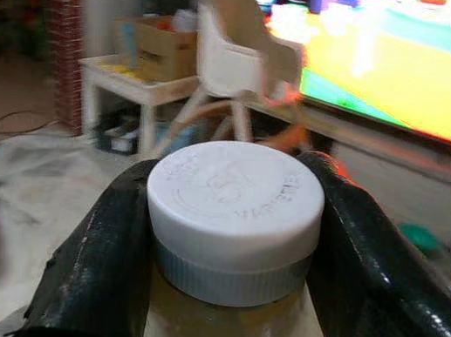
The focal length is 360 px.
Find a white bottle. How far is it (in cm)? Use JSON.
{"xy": [236, 206], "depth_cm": 6.6}
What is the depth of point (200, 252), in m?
0.062
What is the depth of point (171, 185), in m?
0.073
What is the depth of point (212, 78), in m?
1.103
